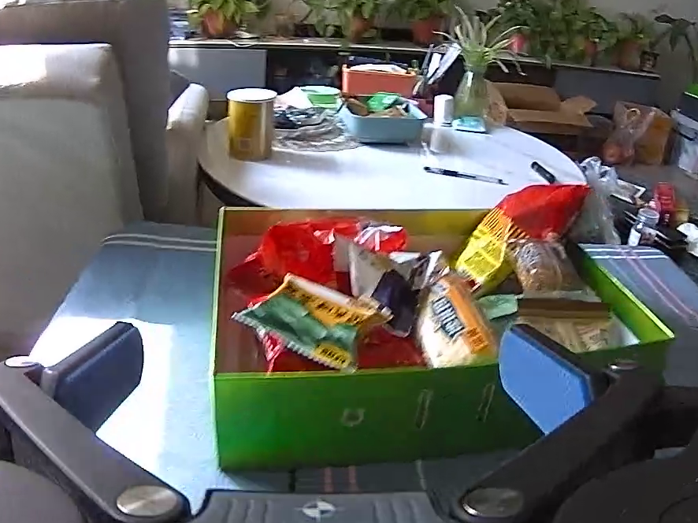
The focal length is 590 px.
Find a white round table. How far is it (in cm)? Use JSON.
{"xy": [397, 168], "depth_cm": 100.8}
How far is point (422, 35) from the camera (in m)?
2.429
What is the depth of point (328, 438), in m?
0.284
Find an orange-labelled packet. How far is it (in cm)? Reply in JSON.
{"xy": [456, 322], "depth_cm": 31.6}
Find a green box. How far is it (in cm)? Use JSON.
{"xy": [382, 412], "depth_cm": 28.1}
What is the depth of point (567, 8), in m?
2.556
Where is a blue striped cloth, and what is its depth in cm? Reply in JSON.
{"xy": [130, 294], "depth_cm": 43.3}
